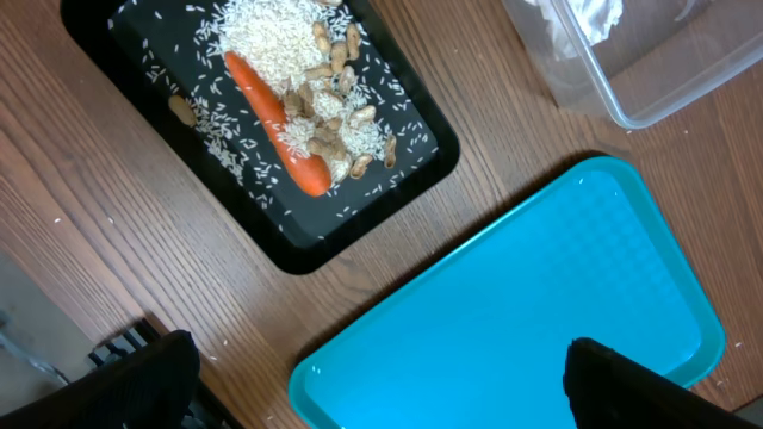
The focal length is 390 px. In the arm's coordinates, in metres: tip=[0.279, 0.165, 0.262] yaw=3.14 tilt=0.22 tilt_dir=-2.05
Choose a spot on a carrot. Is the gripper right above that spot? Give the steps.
Carrot: pixel (308, 168)
Spot straight below the gripper: (352, 177)
Offset right in the image ≈ -0.037 m
Offset up in the image ≈ 0.012 m
Image right, in the arm's axes = (cos(yaw), sin(yaw)) = (cos(3.14), sin(3.14)) = (-1.000, 0.002)
Image up, in the arm's axes = (-sin(yaw), cos(yaw)) = (-0.002, -1.000)
Move = offset right · image right + offset up · image up = -0.037 · (-1.000, 0.002) + 0.012 · (-0.002, -1.000) = (0.037, -0.012) m
Goal = tip + move = (0.279, 0.165) + (0.037, -0.012) = (0.316, 0.153) m
Length of the move = √(0.037² + (-0.012)²) = 0.039 m
Lined up (within 0.02 m)? 0.039 ≥ 0.02, so no
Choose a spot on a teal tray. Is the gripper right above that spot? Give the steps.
Teal tray: pixel (574, 272)
Spot straight below the gripper: (352, 177)
Offset right in the image ≈ 0.228 m
Offset up in the image ≈ -0.100 m
Image right, in the arm's axes = (cos(yaw), sin(yaw)) = (cos(3.14), sin(3.14)) = (-1.000, 0.002)
Image up, in the arm's axes = (-sin(yaw), cos(yaw)) = (-0.002, -1.000)
Move = offset right · image right + offset up · image up = 0.228 · (-1.000, 0.002) + (-0.100) · (-0.002, -1.000) = (-0.228, 0.100) m
Goal = tip + move = (0.279, 0.165) + (-0.228, 0.100) = (0.051, 0.265) m
Length of the move = √((-0.228)² + 0.100²) = 0.249 m
Lined up (within 0.02 m)? 0.249 ≥ 0.02, so no
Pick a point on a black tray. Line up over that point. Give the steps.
Black tray: pixel (303, 228)
Spot straight below the gripper: (352, 177)
Offset right in the image ≈ -0.045 m
Offset up in the image ≈ -0.048 m
Image right, in the arm's axes = (cos(yaw), sin(yaw)) = (cos(3.14), sin(3.14)) = (-1.000, 0.002)
Image up, in the arm's axes = (-sin(yaw), cos(yaw)) = (-0.002, -1.000)
Move = offset right · image right + offset up · image up = -0.045 · (-1.000, 0.002) + (-0.048) · (-0.002, -1.000) = (0.045, 0.048) m
Goal = tip + move = (0.279, 0.165) + (0.045, 0.048) = (0.324, 0.213) m
Length of the move = √(0.045² + 0.048²) = 0.066 m
Lined up to begin with (within 0.02 m)? 0.066 ≥ 0.02, so no
